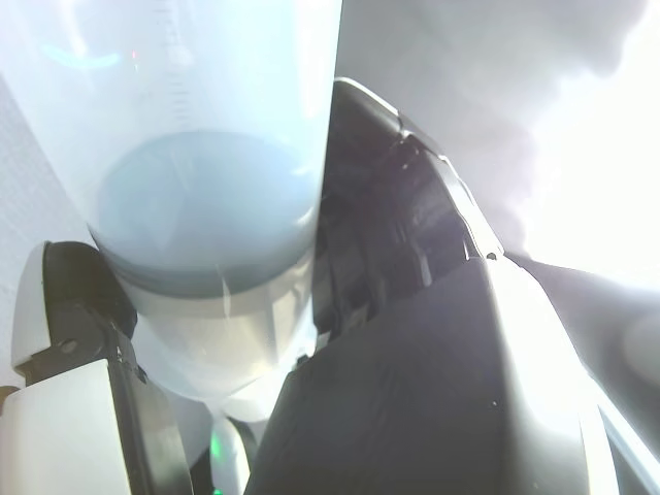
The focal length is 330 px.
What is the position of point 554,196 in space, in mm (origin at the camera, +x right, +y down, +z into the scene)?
(223, -66, 363)

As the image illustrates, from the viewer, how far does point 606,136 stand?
0.307m

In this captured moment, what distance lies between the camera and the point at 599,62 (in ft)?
0.887

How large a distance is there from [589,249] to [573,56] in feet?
0.736

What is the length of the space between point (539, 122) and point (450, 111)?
0.276 ft

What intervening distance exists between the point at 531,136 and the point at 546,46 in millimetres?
79

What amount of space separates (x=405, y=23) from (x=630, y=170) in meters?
0.258

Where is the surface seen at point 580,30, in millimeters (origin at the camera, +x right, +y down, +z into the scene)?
(184, -181, 261)

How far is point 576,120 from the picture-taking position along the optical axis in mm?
306

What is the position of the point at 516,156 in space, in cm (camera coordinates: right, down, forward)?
(17.2, -10.4, 34.5)

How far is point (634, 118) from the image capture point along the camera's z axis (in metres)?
0.289

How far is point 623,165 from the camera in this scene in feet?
1.049

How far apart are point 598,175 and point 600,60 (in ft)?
0.370

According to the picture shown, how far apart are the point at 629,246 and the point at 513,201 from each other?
147 mm

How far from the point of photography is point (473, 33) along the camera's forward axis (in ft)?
0.949

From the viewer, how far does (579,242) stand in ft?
1.301

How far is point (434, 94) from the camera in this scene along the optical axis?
33.1 centimetres

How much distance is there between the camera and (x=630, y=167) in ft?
1.048
